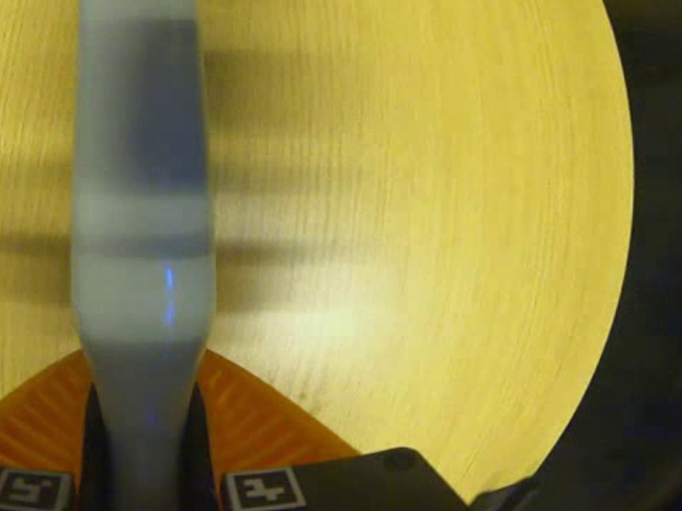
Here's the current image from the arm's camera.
At what distance from the camera does the spot at [290, 7] appear? Tell me briefly. The scene depth at the spot at [290, 7] is 17.7 cm.
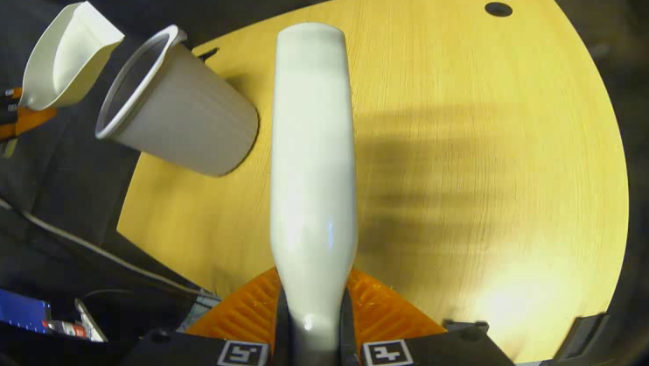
At what distance from the camera does the spot at [471, 112] appear? Tell me briefly. The scene depth at the spot at [471, 112] is 34.0 cm.
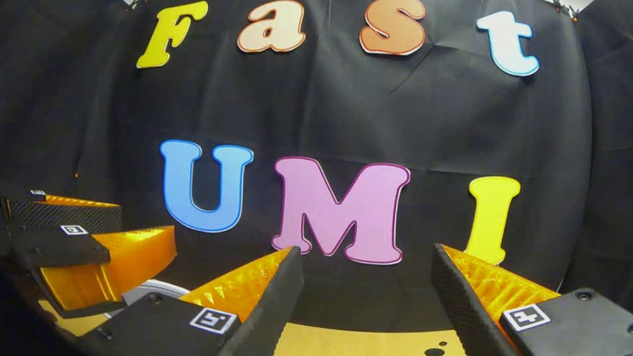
At what distance from the camera does the spot at [471, 164] appear? Tell me briefly. The scene depth at the spot at [471, 164] is 56.3 cm.
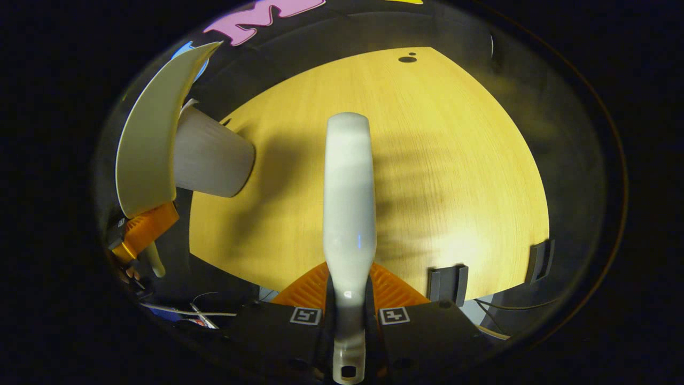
At what distance from the camera does the spot at [398, 249] appear? Tell me briefly. The scene depth at the spot at [398, 249] is 22.6 cm.
